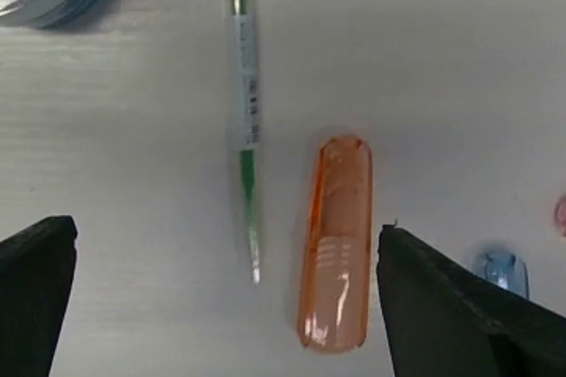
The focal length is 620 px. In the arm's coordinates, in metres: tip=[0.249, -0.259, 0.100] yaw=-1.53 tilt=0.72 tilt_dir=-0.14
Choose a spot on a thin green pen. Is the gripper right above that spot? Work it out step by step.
Thin green pen: pixel (244, 84)
Spot straight below the gripper: (197, 173)
Offset right in the picture: about 0.017 m
Offset up in the picture: about 0.033 m
Picture right, in the arm's axes = (cos(yaw), sin(yaw)) = (cos(-1.53), sin(-1.53)) = (0.041, -0.999)
Picture up, in the arm's axes = (-sin(yaw), cos(yaw)) = (0.999, 0.041)
Move = offset right * picture right + offset up * picture up = 0.017 * (0.041, -0.999) + 0.033 * (0.999, 0.041) = (0.034, -0.016) m
New position = tip + move = (0.249, -0.259) + (0.034, -0.016) = (0.283, -0.275) m
Length of the move = sqrt(0.034^2 + (-0.016)^2) = 0.038 m
Lined up (within 0.02 m)? 0.038 >= 0.02, so no
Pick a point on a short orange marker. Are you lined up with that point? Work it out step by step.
Short orange marker: pixel (338, 239)
Spot straight below the gripper: (197, 173)
Offset right in the picture: about 0.052 m
Offset up in the picture: about -0.024 m
Picture right, in the arm's axes = (cos(yaw), sin(yaw)) = (cos(-1.53), sin(-1.53)) = (0.041, -0.999)
Picture up, in the arm's axes = (-sin(yaw), cos(yaw)) = (0.999, 0.041)
Move = offset right * picture right + offset up * picture up = 0.052 * (0.041, -0.999) + (-0.024) * (0.999, 0.041) = (-0.022, -0.053) m
New position = tip + move = (0.249, -0.259) + (-0.022, -0.053) = (0.227, -0.312) m
Length of the move = sqrt((-0.022)^2 + (-0.053)^2) = 0.057 m
Lined up (within 0.02 m)? 0.057 >= 0.02, so no
